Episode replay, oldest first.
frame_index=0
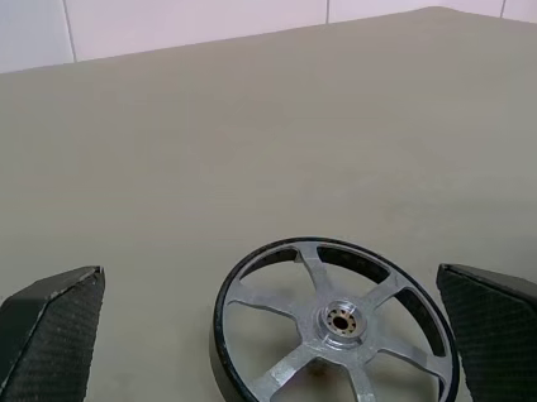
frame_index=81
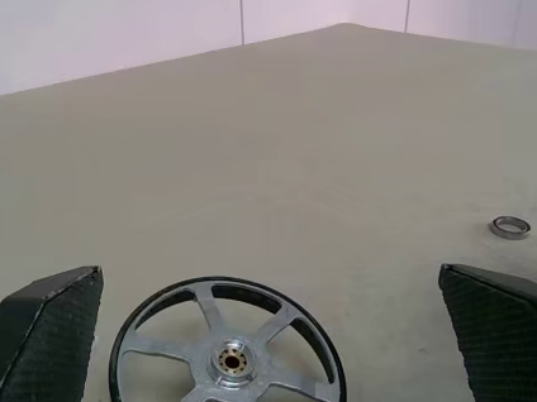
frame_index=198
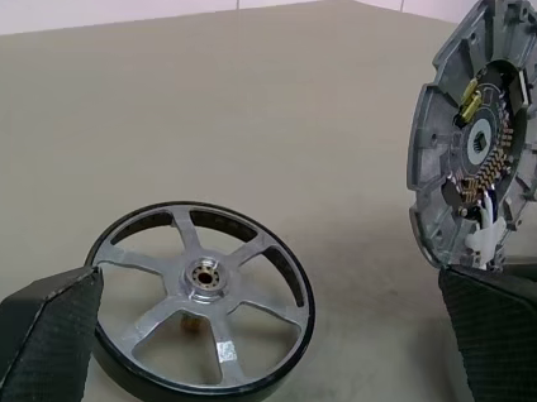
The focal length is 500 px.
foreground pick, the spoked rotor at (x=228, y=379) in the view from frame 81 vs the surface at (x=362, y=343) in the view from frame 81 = the spoked rotor at (x=228, y=379) in the view from frame 81
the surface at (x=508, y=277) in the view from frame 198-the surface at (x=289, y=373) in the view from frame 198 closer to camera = the surface at (x=508, y=277) in the view from frame 198
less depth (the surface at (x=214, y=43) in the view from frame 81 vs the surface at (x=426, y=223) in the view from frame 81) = the surface at (x=426, y=223) in the view from frame 81
